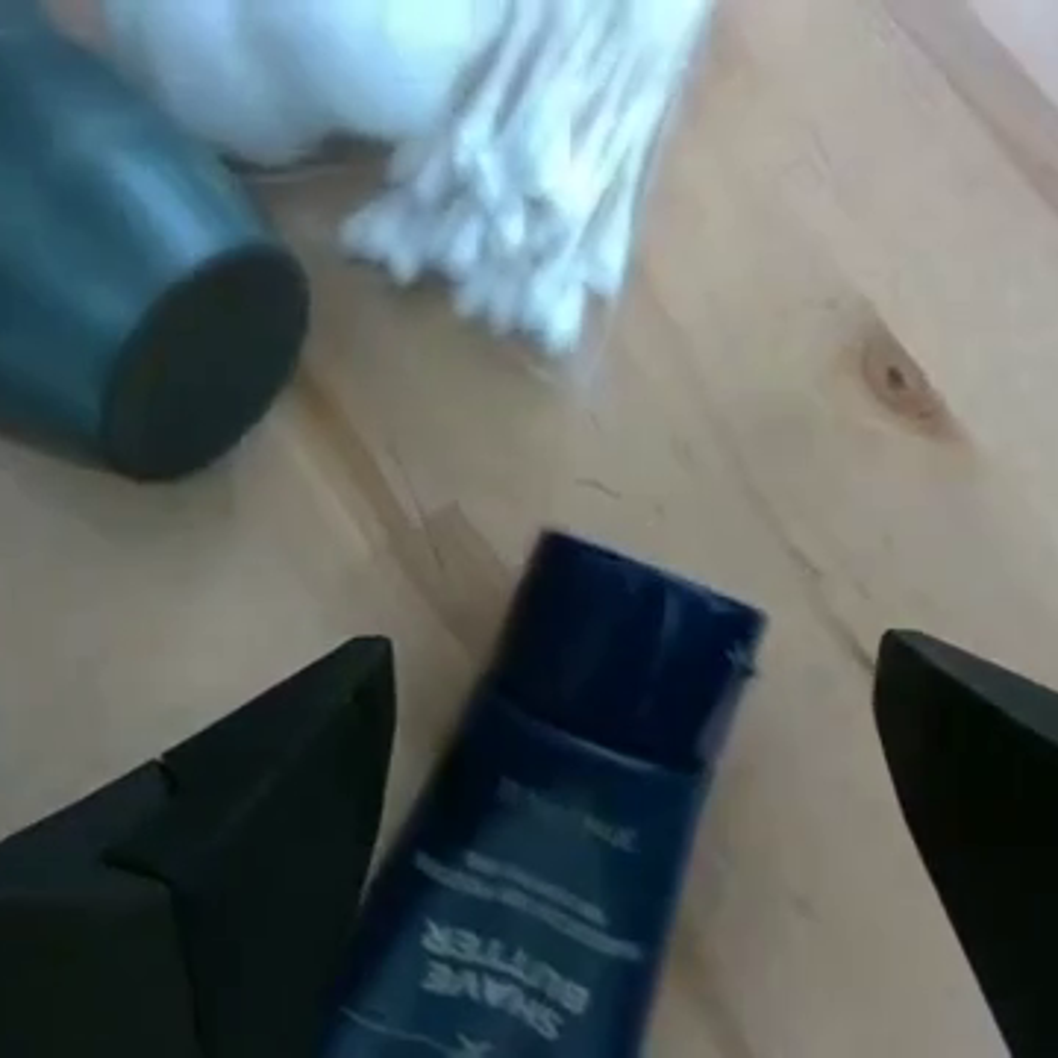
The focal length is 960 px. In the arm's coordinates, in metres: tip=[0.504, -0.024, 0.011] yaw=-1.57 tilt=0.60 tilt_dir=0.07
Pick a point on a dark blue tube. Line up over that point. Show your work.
Dark blue tube: at (527, 886)
Going straight down, the gripper lands at: (656, 687)
Gap right in the picture ≈ -0.014 m
Gap up in the picture ≈ -0.021 m
Picture right, in the arm's axes = (cos(yaw), sin(yaw)) = (cos(-1.57), sin(-1.57)) = (0.001, -1.000)
Picture up, in the arm's axes = (-sin(yaw), cos(yaw)) = (1.000, 0.001)
Move = gap right × picture right + gap up × picture up = -0.014 × (0.001, -1.000) + (-0.021) × (1.000, 0.001) = (-0.021, 0.014) m
Goal = tip + move = (0.504, -0.024) + (-0.021, 0.014) = (0.483, -0.010) m
Distance to move = √((-0.021)² + 0.014²) = 0.025 m
Lined up already (within 0.02 m)? 0.025 ≥ 0.02, so no
